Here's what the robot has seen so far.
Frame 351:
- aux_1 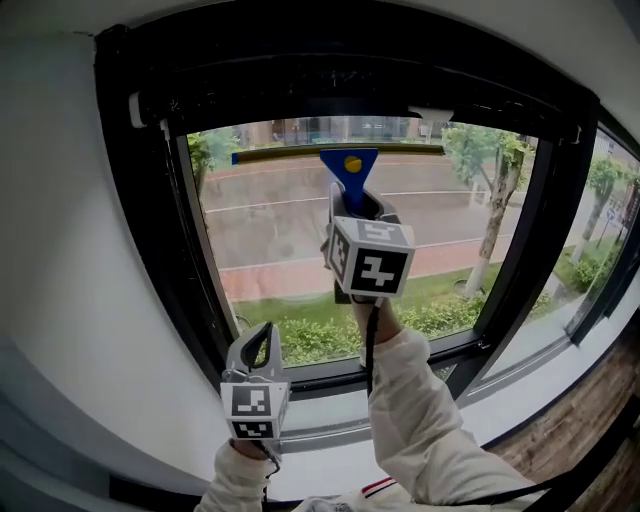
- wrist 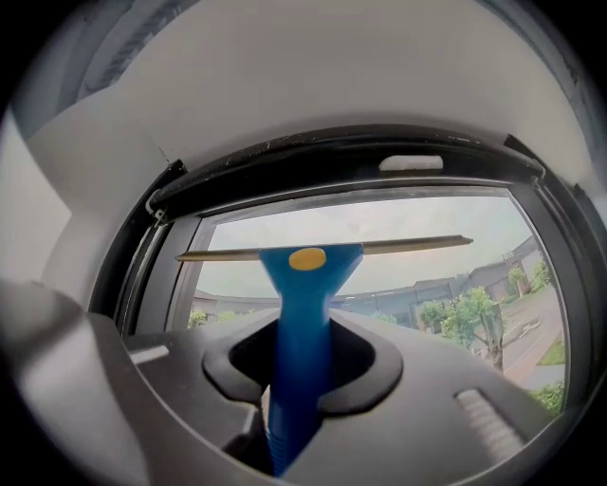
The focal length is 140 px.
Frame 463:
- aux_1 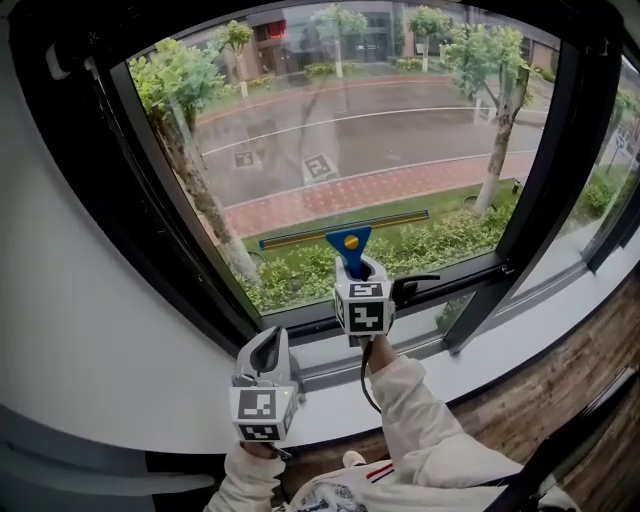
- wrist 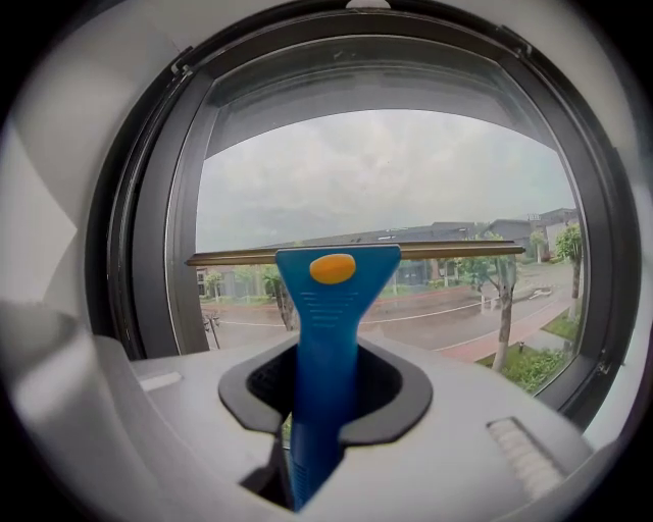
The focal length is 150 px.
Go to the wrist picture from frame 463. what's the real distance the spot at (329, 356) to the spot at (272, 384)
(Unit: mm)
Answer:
around 33 millimeters
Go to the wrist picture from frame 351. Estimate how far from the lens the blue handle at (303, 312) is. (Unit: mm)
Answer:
around 83 millimeters
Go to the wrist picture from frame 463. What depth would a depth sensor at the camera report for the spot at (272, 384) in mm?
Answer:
around 62 millimeters
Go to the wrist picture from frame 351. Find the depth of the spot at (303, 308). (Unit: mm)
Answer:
around 85 millimeters
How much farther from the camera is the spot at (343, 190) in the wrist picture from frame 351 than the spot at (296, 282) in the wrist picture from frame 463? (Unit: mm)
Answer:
129 millimeters
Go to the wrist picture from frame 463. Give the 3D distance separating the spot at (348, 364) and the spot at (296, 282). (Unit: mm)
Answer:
around 56 millimeters
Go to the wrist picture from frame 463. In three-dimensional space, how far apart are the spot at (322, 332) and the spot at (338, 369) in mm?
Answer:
around 21 millimeters
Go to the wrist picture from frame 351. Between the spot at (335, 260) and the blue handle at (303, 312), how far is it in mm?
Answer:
around 43 millimeters
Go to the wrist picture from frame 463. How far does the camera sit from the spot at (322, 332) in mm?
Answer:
around 78 millimeters
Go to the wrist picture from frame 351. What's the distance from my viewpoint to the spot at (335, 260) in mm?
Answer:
around 104 millimeters
